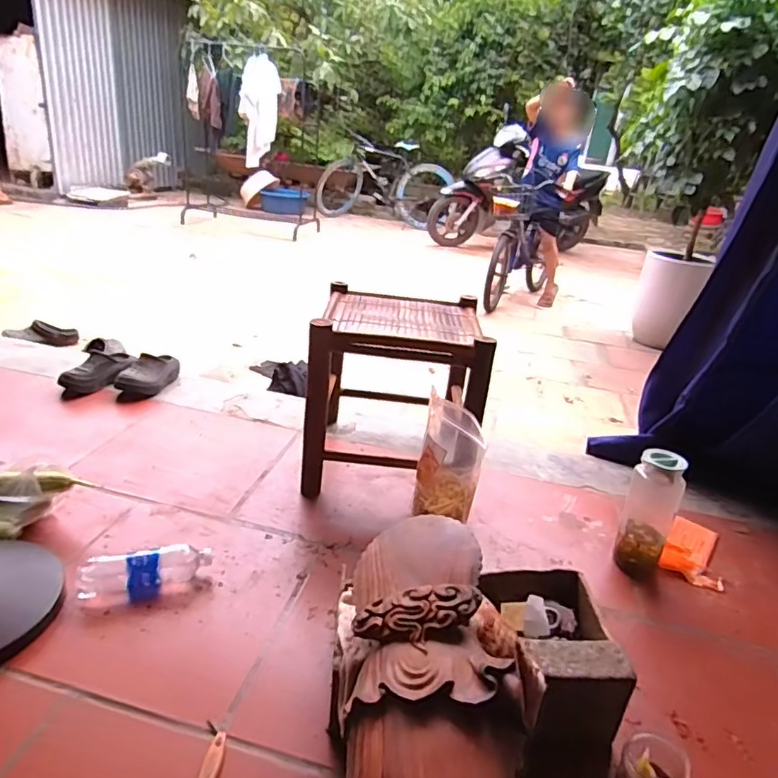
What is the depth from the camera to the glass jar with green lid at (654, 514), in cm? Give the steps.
Edge pixels: (668, 450), (630, 576)
Real span across the view ≈ 25.2 cm
Apparent span = sqrt((668 - 630)^2 + (576 - 450)^2) = 132 px
Focal length ≈ 550 px
Depth = focal length * real span / apparent span = 550 * 25.2 / 132 = 105.0 cm
